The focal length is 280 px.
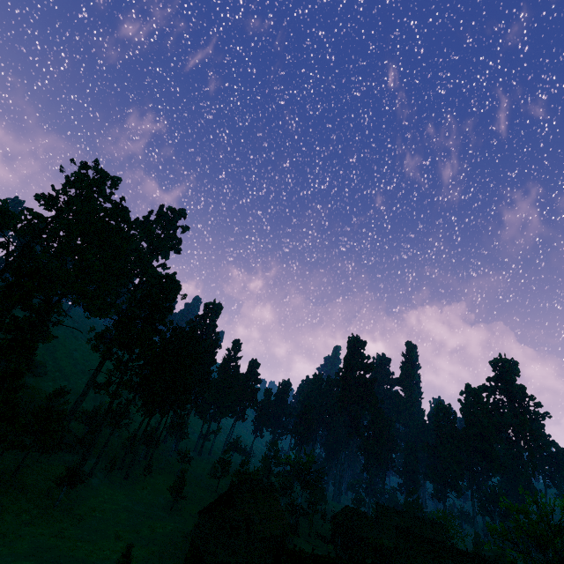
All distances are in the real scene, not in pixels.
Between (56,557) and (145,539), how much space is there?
10.2 m

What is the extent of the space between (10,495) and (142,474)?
82.4ft

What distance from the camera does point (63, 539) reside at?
1207 inches

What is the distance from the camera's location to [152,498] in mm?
50500

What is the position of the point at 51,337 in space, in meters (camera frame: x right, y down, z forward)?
(-46.32, 11.07, 56.69)

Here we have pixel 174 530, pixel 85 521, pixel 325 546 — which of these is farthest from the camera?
pixel 325 546

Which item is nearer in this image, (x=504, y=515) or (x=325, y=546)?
(x=325, y=546)

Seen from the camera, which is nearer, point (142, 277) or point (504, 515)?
point (142, 277)

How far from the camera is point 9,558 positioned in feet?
83.4

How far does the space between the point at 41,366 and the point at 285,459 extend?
211 ft

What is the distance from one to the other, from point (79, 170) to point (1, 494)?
5919cm

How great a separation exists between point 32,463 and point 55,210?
4753cm

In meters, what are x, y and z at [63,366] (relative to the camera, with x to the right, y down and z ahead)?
(-61.06, 23.46, 78.62)

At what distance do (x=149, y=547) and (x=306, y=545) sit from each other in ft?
99.5

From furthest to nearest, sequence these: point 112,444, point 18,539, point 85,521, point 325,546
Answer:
1. point 112,444
2. point 325,546
3. point 85,521
4. point 18,539

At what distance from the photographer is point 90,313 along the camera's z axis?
53.3 metres

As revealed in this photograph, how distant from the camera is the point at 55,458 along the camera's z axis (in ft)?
154

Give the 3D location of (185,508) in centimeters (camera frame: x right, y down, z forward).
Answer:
(-1693, 3981, 4947)

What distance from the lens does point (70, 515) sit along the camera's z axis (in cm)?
3562

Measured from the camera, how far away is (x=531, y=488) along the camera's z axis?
260 ft

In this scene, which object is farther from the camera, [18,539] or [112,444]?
[112,444]

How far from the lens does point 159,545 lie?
34.6m

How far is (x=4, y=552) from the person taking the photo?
26.0 meters
